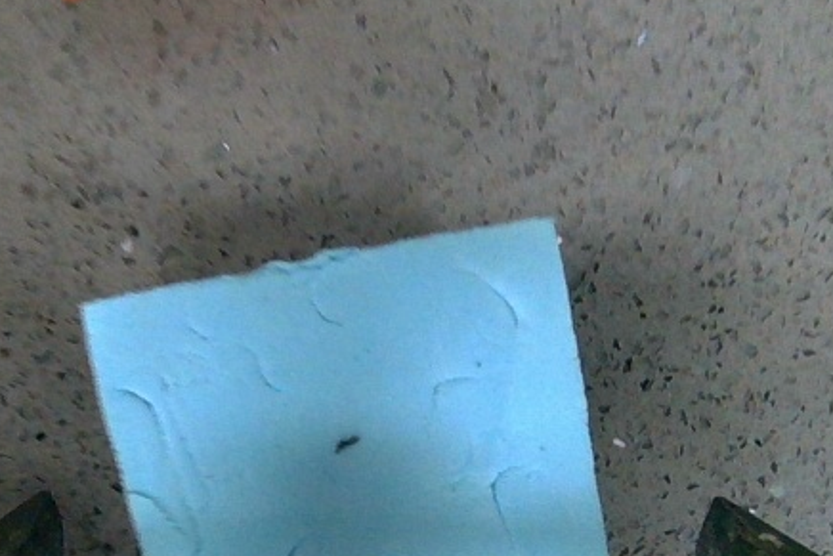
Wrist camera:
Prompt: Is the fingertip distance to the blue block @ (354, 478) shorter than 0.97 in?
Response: yes

